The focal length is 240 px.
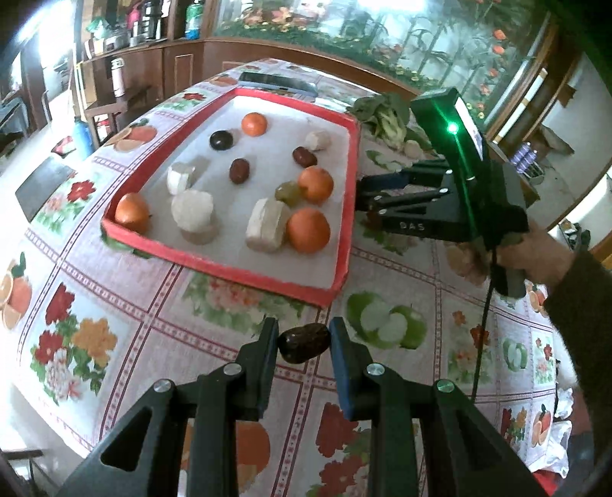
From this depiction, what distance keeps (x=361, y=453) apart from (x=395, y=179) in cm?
25.6

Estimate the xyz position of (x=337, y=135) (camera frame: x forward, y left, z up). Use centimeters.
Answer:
(31.9, -5.4, 19.5)

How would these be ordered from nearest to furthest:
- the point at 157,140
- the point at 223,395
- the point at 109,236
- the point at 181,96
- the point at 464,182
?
the point at 223,395 → the point at 464,182 → the point at 109,236 → the point at 157,140 → the point at 181,96

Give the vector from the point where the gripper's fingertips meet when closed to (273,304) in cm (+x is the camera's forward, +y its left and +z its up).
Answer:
(4.4, 2.2, 0.4)

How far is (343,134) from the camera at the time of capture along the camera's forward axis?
1.049ft

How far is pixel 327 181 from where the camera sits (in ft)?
0.697

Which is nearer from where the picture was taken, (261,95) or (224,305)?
(224,305)

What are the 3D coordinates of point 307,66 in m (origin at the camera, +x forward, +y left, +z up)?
(0.918, -0.028, 1.038)

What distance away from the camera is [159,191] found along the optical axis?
0.190 m

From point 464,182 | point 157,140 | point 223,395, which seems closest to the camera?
point 223,395

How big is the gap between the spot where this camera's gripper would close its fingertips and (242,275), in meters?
0.052

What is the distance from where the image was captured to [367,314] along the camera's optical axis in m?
0.190

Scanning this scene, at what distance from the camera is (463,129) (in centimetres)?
9.9

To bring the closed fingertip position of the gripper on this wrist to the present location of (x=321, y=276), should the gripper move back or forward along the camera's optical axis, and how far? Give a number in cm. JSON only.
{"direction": "forward", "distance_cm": 6.3}

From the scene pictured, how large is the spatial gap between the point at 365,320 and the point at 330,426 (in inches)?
3.56

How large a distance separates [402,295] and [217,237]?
0.577 feet

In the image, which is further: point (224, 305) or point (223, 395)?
point (224, 305)

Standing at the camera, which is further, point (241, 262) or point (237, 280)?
point (241, 262)

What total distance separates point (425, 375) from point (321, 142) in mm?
283

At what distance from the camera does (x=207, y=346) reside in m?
0.145

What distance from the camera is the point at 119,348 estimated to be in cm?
12.1

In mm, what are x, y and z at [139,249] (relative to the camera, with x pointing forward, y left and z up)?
(163, 137, 12)

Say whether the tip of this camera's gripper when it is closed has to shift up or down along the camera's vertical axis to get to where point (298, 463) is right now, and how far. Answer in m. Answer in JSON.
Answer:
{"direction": "down", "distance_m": 0.101}

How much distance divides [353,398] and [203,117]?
0.326 m

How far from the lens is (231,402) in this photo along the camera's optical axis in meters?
0.064

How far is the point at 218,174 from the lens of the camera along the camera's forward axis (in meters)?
0.220

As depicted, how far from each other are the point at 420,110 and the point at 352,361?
0.144 meters
